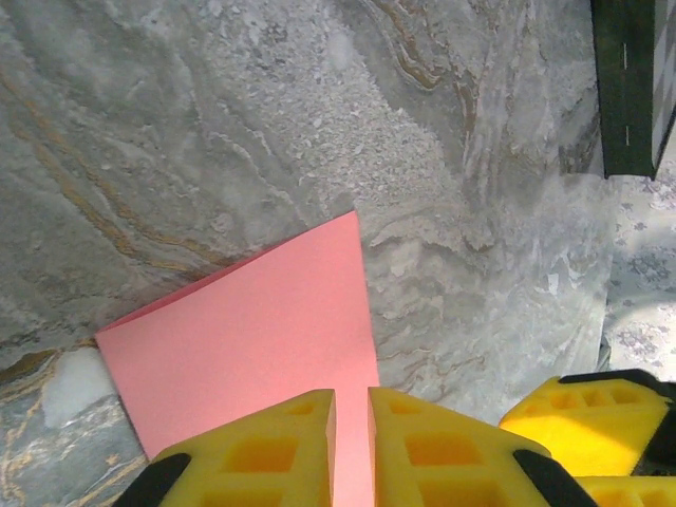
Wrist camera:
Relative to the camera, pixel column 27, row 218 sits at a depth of 8.8cm.
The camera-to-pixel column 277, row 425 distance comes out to 7.3cm.
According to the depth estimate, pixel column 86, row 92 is 9.2cm from the camera.
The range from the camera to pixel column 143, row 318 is 11.0cm.
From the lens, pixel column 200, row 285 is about 12.0cm away.
